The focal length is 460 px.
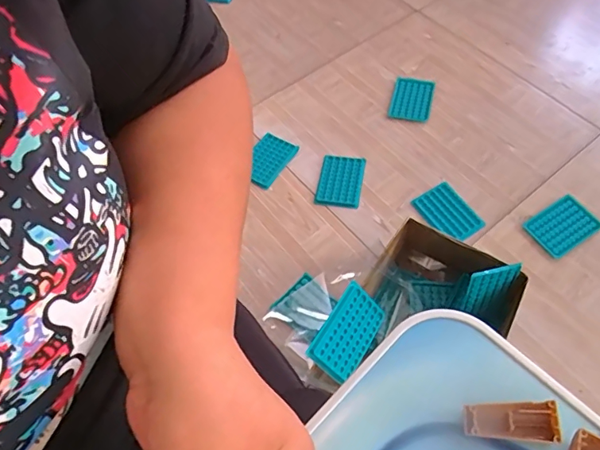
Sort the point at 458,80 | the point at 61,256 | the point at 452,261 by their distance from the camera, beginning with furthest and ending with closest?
1. the point at 458,80
2. the point at 452,261
3. the point at 61,256

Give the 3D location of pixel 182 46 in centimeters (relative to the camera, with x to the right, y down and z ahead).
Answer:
(-6.6, -10.2, 27.1)

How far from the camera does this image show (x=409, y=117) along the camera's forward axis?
1.052 m

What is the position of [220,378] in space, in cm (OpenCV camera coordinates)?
(-3.4, 6.7, 20.6)

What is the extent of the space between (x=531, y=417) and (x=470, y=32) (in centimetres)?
122.1

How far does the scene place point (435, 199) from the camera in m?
0.930

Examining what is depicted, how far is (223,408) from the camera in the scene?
201mm

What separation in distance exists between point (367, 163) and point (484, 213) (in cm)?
27.3

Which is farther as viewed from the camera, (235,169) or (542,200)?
(542,200)

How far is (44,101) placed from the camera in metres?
0.168

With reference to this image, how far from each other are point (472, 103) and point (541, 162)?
0.220 metres

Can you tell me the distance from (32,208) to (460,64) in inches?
45.08

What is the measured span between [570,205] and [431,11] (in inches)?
30.50

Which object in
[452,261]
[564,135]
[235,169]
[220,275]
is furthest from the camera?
[564,135]

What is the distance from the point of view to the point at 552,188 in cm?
91.4

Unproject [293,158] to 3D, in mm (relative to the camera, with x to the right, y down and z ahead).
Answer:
(-10, -147, 1022)

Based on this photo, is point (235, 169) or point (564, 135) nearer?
point (235, 169)

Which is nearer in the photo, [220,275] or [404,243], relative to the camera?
[220,275]

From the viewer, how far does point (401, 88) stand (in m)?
1.099

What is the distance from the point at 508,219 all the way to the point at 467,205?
0.087 metres

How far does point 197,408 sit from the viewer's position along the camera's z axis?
0.198 metres

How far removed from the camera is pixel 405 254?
811 mm

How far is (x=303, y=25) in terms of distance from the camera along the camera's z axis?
131.2 cm
